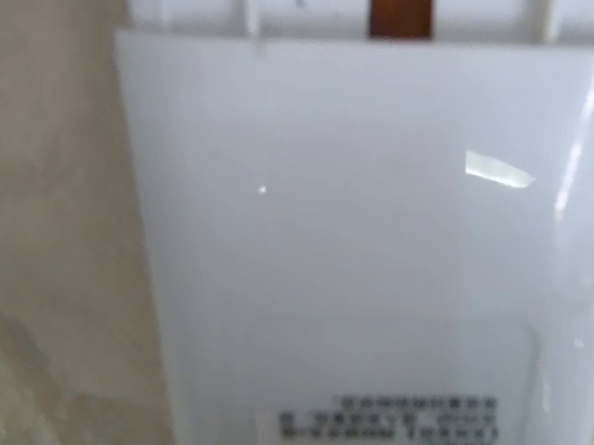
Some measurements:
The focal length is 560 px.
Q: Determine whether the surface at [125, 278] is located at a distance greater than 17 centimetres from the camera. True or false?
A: False.
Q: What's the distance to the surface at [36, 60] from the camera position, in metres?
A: Maybe 0.077 metres.
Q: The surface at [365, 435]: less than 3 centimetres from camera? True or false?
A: False.
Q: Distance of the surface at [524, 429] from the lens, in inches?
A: Roughly 2.5 inches from the viewpoint.
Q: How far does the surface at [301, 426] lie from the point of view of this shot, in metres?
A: The surface at [301, 426] sits about 0.065 metres away.
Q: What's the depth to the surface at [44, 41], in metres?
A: Its depth is about 0.075 metres.
